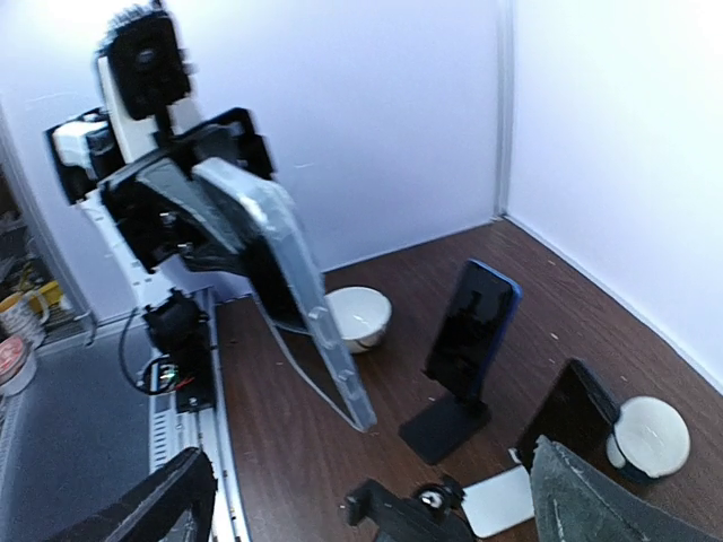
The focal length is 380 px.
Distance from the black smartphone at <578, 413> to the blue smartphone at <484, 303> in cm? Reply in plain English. The Euclidean distance from the blue smartphone at <484, 303> to the black smartphone at <578, 413> measures 14.7 centimetres.
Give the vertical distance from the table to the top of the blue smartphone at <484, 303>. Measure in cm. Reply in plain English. Measured up from the table, the highest point of the blue smartphone at <484, 303> is at 22.3 centimetres.
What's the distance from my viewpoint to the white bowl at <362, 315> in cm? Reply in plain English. The distance between the lens and the white bowl at <362, 315> is 62.5 centimetres.
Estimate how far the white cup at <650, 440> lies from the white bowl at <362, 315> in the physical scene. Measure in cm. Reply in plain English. The distance of the white bowl at <362, 315> from the white cup at <650, 440> is about 48.1 centimetres.
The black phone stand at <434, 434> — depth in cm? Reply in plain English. From the viewpoint of this photo, the black phone stand at <434, 434> is 46.0 centimetres away.
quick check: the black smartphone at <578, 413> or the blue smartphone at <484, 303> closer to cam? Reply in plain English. Of the black smartphone at <578, 413> and the blue smartphone at <484, 303>, the shallower in depth is the black smartphone.
